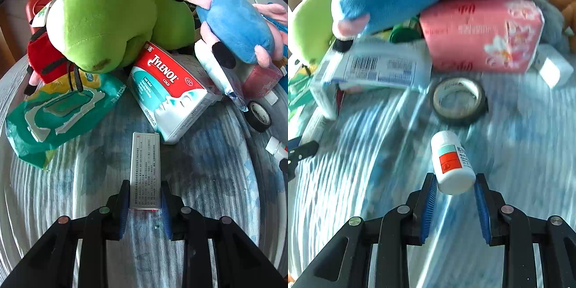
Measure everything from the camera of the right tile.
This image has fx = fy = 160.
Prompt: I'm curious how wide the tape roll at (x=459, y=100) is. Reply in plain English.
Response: For the tape roll at (x=459, y=100), the width is 5.3 cm.

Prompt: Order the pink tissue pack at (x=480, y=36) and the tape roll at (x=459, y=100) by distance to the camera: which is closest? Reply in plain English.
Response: The nearer to the camera, of the pink tissue pack at (x=480, y=36) and the tape roll at (x=459, y=100), is the pink tissue pack.

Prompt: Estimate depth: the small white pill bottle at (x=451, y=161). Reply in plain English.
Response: The camera sees the small white pill bottle at (x=451, y=161) at a depth of 11.0 cm.

